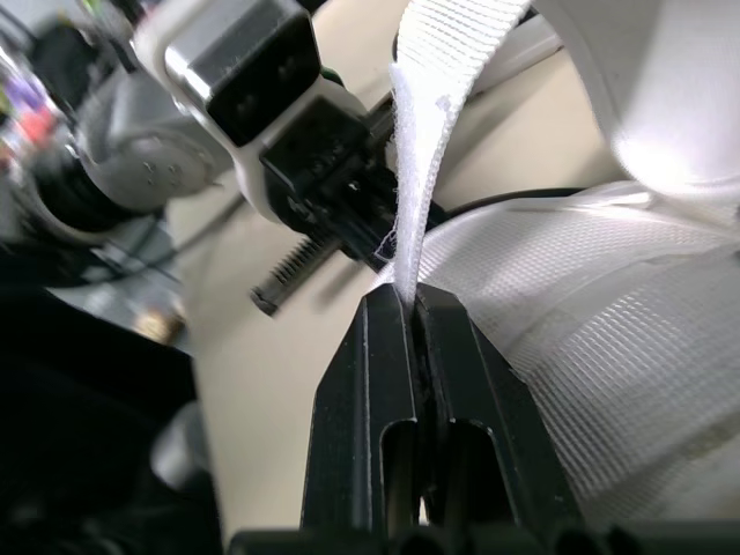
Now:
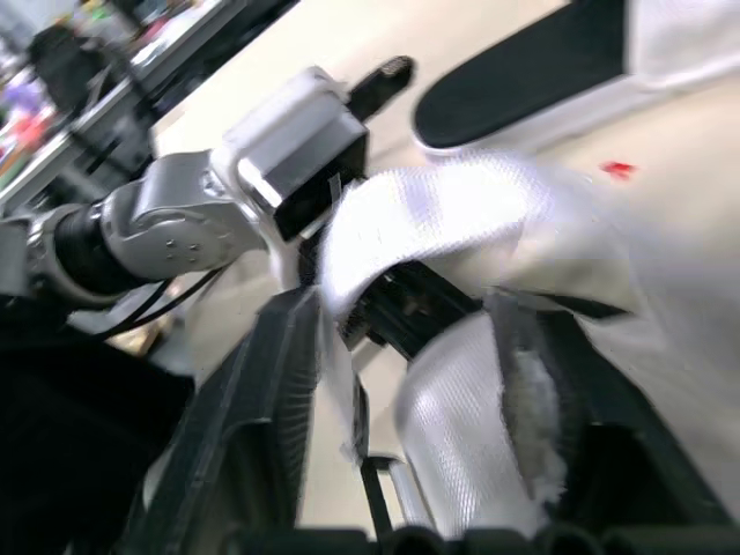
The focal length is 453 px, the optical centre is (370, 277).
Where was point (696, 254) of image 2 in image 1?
hidden
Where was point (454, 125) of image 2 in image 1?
hidden
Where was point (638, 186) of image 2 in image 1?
hidden
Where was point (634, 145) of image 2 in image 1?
hidden
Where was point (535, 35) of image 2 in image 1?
out of view
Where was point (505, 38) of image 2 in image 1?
out of view
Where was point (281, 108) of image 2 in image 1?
out of view
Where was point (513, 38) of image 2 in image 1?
out of view
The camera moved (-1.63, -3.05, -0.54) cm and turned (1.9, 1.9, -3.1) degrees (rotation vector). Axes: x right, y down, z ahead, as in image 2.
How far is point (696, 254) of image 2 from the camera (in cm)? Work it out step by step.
Match in image 1: hidden, so can't triangulate
Depth by eye ≈ 16.6 cm
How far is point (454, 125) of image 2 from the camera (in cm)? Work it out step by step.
Match in image 1: hidden, so can't triangulate
Depth by eye ≈ 24.9 cm
